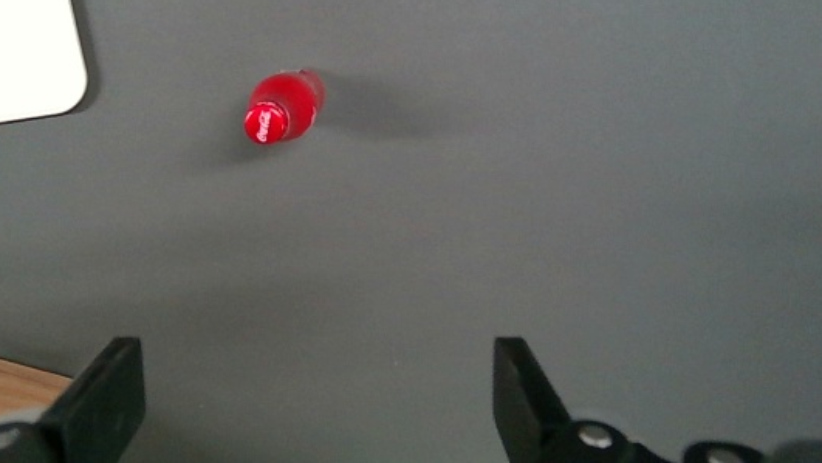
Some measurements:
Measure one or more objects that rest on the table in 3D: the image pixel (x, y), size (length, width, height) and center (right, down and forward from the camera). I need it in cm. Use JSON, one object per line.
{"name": "red bottle", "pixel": [282, 107], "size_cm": [5.0, 4.6, 14.9], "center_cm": [-9.7, -10.9, 48.1]}

